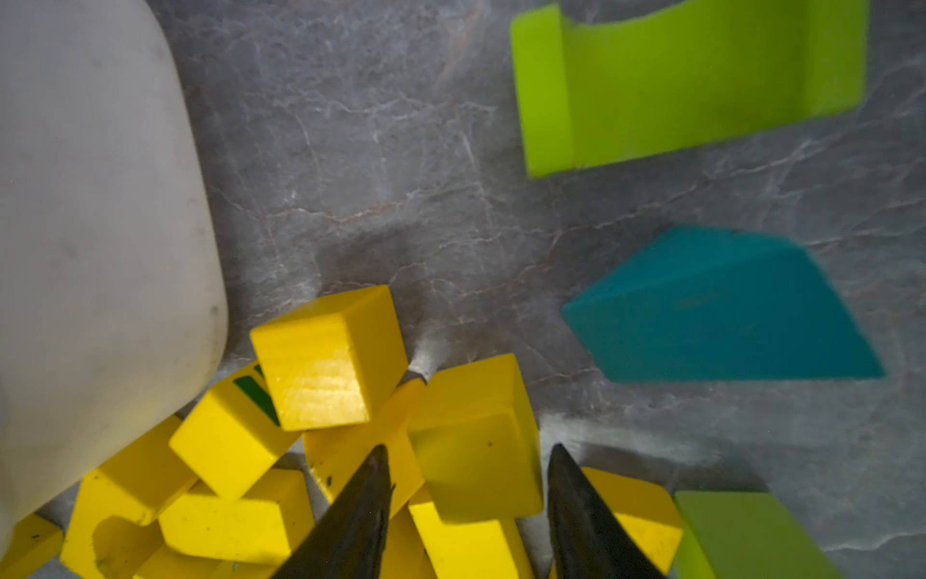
Operator: How should I move — left/right, up/down — so the gripper aims at the yellow block at pixel (x=329, y=351)? A rough figure will do. Don't use digits.
Robot: Left by four centimetres, up by four centimetres.
Operator: Does reaching the green block at pixel (x=699, y=73) mean moving the hand left or right?
Robot: Right.
Operator: How much more must the gripper move forward for its fingers to be level with the green block at pixel (x=699, y=73)? A rough figure will do. Don't use digits.
Robot: Two centimetres.
